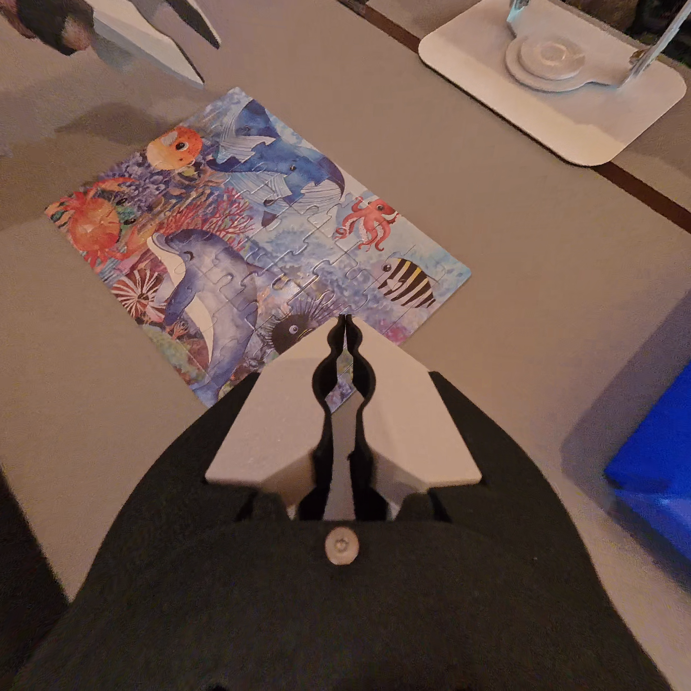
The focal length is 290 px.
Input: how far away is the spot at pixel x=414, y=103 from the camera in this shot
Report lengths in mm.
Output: approximately 284 millimeters
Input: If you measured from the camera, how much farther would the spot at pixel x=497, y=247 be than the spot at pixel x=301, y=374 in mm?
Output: approximately 142 millimeters
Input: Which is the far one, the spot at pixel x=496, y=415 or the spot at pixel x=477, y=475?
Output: the spot at pixel x=496, y=415
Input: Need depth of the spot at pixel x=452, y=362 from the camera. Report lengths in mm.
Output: approximately 209 millimeters
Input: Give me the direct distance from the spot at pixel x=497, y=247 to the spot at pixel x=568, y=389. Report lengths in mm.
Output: approximately 120 millimeters
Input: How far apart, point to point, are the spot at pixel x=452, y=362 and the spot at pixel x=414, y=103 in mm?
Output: approximately 260 millimeters
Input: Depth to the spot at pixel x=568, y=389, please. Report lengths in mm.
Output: approximately 202 millimeters
